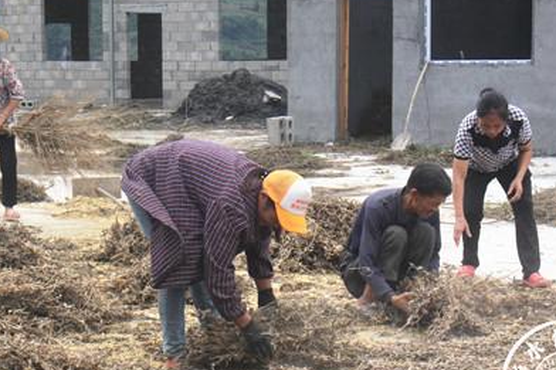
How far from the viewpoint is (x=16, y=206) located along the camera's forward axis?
9531mm

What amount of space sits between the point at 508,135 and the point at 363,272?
1448 millimetres

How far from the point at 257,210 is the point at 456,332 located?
4.72 feet

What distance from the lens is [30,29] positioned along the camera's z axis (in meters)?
26.1

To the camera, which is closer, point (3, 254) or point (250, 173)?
point (250, 173)

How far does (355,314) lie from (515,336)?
2.82 feet

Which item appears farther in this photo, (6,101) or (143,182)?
(6,101)

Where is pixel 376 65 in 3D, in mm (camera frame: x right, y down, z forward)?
(1557, -1883, 16601)

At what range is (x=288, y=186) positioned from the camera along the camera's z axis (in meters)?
4.02

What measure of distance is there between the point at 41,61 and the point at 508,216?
62.7 feet

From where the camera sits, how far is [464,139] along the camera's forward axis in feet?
20.1

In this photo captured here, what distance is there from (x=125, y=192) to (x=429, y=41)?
11.1 metres

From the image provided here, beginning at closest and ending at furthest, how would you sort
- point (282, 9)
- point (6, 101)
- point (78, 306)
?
point (78, 306), point (6, 101), point (282, 9)

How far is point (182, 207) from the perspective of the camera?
168 inches

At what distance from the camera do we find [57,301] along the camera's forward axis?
210 inches

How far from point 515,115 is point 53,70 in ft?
69.3

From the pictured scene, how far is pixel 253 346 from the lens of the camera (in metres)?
4.33

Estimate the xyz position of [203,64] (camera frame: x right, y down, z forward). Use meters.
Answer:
(-1.73, -2.80, 24.36)

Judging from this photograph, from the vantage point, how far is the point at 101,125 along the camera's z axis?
866 centimetres

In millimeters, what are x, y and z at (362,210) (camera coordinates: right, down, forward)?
(426, 129, 5320)

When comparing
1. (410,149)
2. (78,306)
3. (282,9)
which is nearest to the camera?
(78,306)

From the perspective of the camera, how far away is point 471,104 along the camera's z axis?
48.1 feet

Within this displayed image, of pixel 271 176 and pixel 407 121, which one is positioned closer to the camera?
pixel 271 176
